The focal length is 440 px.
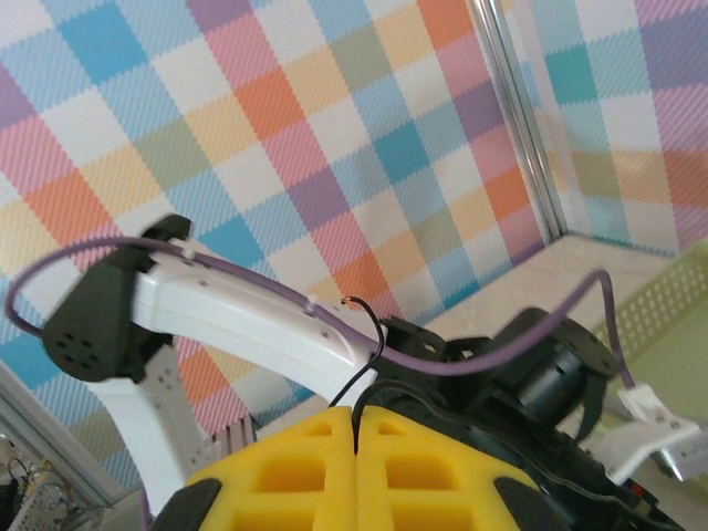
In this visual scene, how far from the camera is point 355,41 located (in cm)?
71.9

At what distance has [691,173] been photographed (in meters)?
0.60

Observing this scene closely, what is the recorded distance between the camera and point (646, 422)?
30.5 centimetres

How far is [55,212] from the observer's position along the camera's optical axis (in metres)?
0.65

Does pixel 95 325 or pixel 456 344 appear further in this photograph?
pixel 456 344

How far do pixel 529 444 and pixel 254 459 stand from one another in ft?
0.95

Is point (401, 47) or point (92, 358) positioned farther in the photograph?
point (401, 47)

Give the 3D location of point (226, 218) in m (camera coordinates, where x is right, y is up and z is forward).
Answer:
(-0.204, 0.081, 0.723)

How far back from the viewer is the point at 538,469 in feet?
0.94

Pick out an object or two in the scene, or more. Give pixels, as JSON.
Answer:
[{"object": "black wire", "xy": [360, 403]}]

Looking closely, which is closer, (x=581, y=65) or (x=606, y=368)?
(x=606, y=368)

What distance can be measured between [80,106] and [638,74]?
0.79 m

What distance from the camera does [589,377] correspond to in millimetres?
269

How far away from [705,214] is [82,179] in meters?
0.91

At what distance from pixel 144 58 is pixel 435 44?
0.48 meters

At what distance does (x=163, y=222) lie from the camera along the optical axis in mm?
337

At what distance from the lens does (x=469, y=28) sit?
30.31 inches

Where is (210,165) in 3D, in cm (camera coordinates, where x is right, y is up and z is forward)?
(-22.2, 16.4, 69.8)
